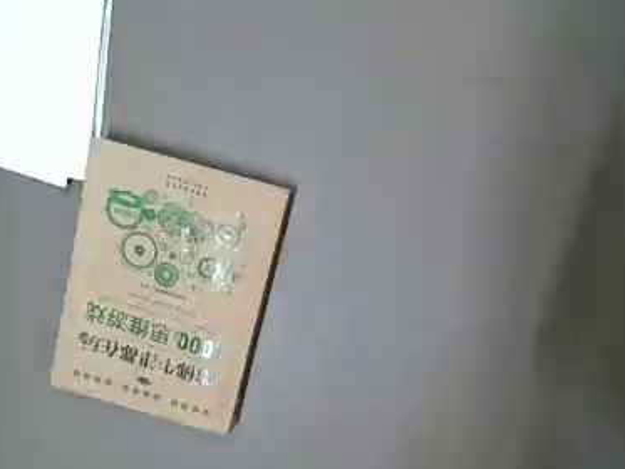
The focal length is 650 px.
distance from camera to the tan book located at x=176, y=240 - 0.554 meters
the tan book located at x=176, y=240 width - 0.173 meters
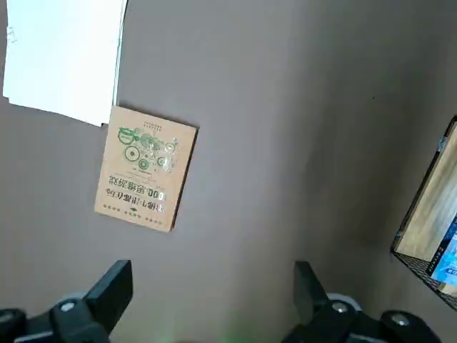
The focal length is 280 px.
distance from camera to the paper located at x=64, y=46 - 0.533 meters
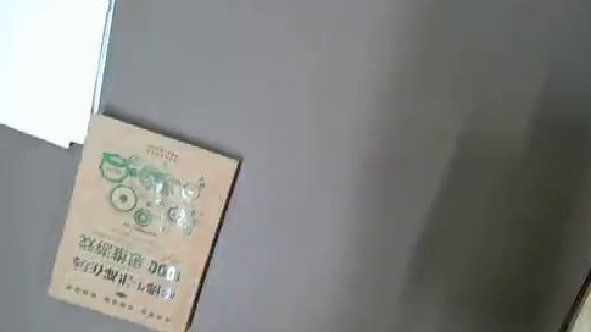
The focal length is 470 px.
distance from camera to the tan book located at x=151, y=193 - 0.547 meters
